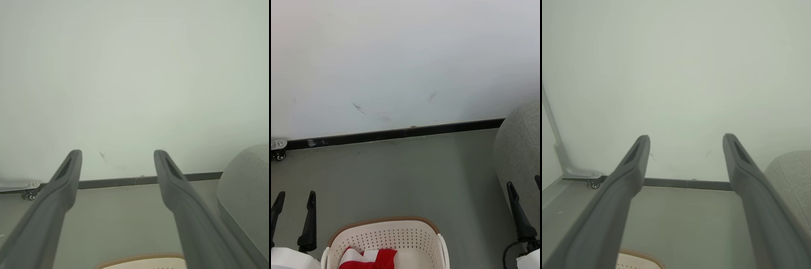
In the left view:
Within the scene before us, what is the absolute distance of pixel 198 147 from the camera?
89.4cm

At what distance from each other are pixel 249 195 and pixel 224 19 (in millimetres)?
608

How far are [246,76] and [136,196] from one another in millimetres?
705

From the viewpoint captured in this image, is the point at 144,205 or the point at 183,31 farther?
the point at 144,205

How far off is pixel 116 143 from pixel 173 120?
267 mm

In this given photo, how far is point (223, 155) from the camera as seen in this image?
0.95 m

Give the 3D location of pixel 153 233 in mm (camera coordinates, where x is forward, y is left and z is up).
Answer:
(677, -73, -379)

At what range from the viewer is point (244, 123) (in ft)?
2.90

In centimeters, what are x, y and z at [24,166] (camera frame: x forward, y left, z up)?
(74.6, 47.6, -13.7)

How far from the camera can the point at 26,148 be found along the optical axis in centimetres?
71.7

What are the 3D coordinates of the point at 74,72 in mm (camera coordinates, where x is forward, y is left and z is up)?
(647, 217, 223)

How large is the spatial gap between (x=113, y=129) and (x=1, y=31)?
0.51 metres

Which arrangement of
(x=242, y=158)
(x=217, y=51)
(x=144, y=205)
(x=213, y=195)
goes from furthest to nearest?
(x=213, y=195)
(x=144, y=205)
(x=217, y=51)
(x=242, y=158)

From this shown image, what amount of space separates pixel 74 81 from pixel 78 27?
0.587 feet

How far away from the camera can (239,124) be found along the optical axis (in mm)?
880

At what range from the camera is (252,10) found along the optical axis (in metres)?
0.66

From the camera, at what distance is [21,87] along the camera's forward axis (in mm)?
628

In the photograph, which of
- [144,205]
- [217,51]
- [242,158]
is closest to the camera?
[242,158]

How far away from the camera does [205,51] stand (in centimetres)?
70.5

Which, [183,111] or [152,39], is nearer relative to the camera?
[152,39]

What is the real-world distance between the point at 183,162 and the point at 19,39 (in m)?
0.85

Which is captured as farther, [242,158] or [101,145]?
[101,145]

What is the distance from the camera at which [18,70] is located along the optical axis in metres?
0.61
